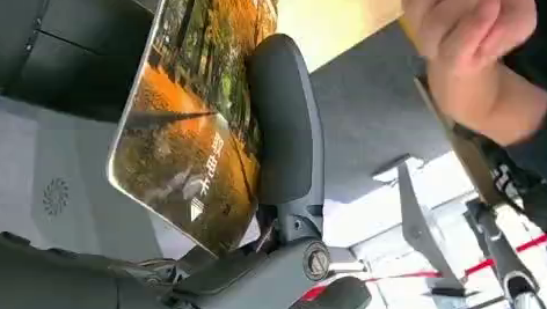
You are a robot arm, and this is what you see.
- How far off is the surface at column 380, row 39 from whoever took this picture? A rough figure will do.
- Roughly 82 inches
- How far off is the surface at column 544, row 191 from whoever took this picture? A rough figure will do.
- Roughly 64 inches
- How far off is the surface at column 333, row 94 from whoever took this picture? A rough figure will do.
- Roughly 93 inches
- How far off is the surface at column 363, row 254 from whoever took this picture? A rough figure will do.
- Roughly 226 inches
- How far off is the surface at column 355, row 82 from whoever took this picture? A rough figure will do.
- Roughly 91 inches
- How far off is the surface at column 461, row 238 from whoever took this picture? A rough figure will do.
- Roughly 210 inches
